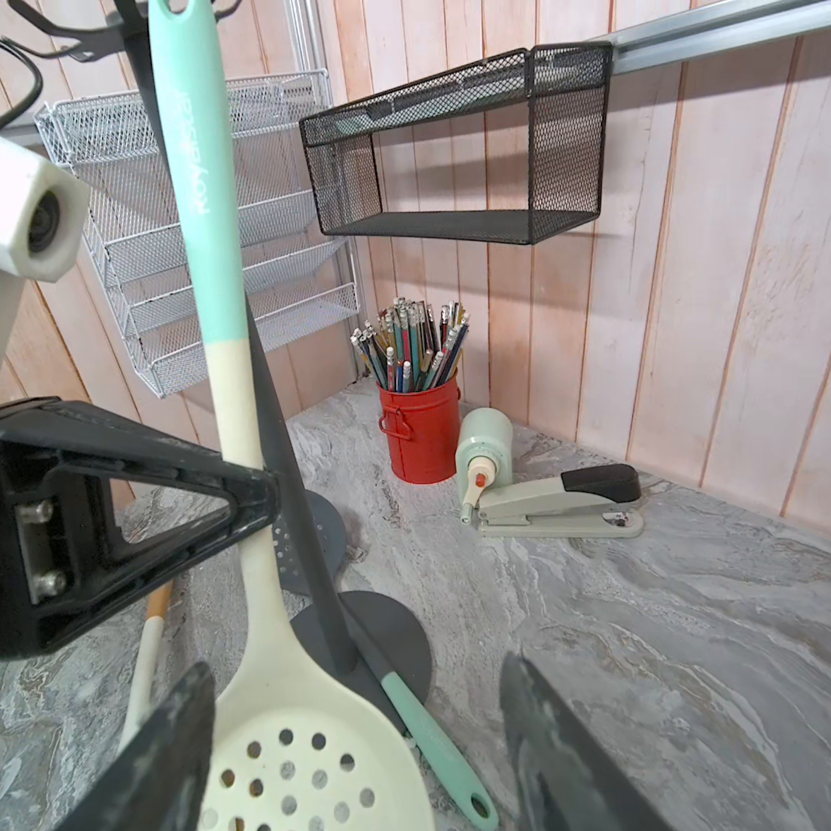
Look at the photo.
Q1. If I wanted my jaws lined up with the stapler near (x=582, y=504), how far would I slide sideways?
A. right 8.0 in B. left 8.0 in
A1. A. right 8.0 in

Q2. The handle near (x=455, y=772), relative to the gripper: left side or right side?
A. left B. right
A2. B. right

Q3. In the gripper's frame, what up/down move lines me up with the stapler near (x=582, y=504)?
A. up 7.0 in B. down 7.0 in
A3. B. down 7.0 in

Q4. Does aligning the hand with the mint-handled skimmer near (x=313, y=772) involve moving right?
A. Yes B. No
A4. B. No

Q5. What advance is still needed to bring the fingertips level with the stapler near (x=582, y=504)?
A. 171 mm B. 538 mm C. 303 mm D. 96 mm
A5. C. 303 mm

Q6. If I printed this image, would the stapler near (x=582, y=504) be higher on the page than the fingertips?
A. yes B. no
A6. A. yes

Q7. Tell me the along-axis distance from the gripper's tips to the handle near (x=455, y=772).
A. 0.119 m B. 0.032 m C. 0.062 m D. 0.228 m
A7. A. 0.119 m

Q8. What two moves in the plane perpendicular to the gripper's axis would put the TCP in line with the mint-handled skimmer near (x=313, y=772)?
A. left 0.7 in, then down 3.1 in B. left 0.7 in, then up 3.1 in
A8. A. left 0.7 in, then down 3.1 in

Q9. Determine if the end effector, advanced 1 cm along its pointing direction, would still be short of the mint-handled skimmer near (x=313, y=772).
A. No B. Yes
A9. B. Yes

